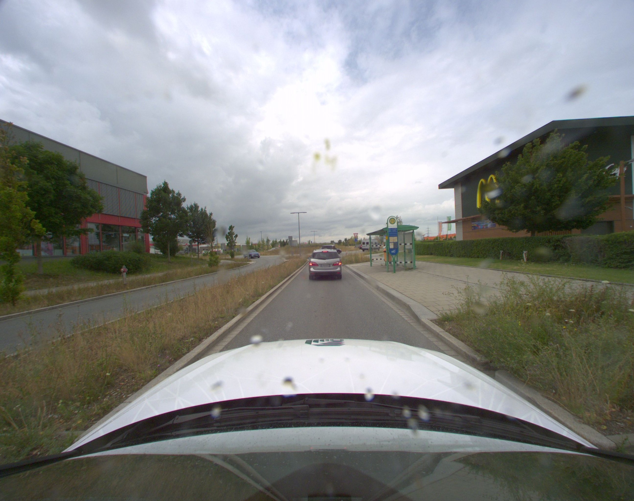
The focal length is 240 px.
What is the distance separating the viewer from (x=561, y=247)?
37.7 ft

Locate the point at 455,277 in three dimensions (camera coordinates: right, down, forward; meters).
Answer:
(5.24, 1.10, 9.29)

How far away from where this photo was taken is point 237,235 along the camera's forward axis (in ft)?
139

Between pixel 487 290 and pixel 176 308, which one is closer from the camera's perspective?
pixel 176 308

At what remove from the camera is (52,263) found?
18760mm

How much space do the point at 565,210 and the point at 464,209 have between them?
18652mm

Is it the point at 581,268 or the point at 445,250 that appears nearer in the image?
the point at 581,268

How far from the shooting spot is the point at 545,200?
11750 mm

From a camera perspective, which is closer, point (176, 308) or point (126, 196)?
point (176, 308)

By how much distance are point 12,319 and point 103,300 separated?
248 cm

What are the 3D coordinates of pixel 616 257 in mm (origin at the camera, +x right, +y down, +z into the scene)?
(11446, 309, 9208)

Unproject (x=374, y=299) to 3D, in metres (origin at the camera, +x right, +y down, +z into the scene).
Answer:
(1.62, 1.53, 7.30)

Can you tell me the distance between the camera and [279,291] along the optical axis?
904 cm

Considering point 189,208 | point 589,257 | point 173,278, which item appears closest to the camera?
point 589,257

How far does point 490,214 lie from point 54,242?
27.5 m

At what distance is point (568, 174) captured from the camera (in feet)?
36.9

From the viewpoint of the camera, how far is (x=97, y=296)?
981 centimetres

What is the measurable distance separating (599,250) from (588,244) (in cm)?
41

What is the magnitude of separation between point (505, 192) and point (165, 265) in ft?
96.3

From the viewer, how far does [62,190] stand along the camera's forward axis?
46.9ft

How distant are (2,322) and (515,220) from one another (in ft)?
67.2

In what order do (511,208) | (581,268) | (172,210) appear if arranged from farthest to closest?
(172,210) → (511,208) → (581,268)

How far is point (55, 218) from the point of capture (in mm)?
13836
